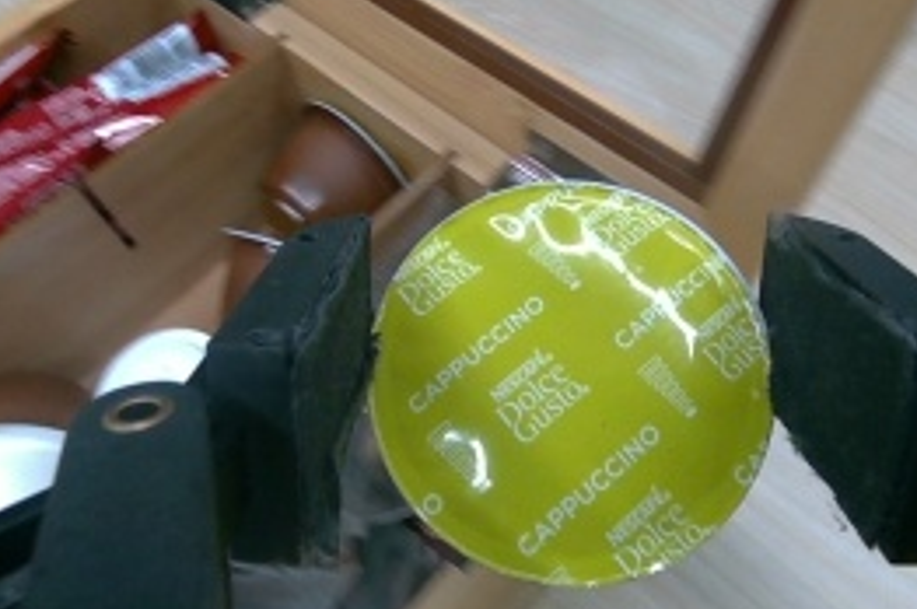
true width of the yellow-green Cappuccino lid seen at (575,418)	4.5 centimetres
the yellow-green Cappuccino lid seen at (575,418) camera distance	8.2 centimetres
